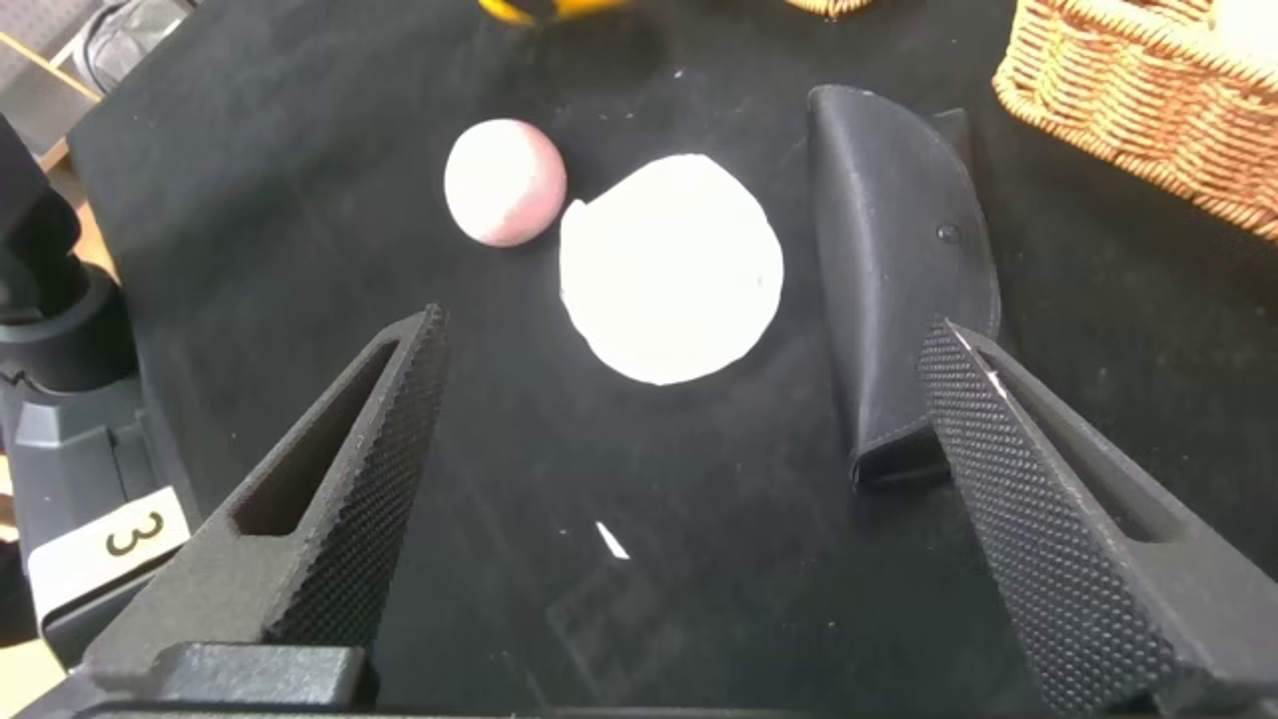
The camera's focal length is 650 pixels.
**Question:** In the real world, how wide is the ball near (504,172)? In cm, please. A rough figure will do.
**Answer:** Around 7 centimeters across.

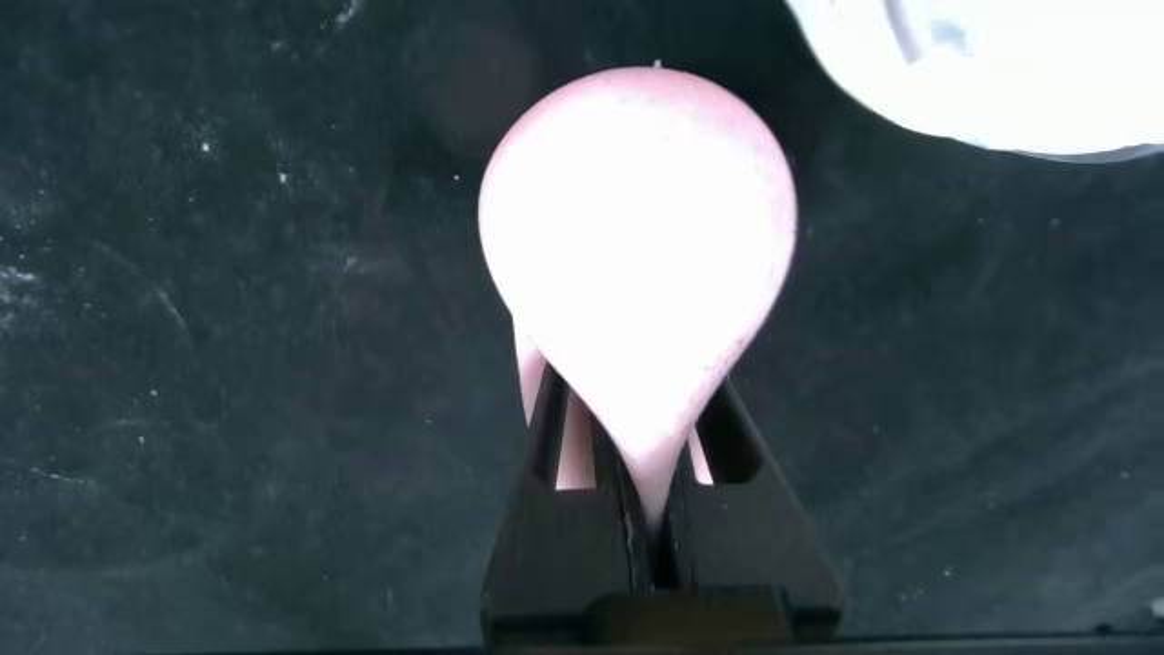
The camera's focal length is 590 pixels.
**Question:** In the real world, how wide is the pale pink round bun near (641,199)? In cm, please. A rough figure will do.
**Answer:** Around 4 centimeters across.

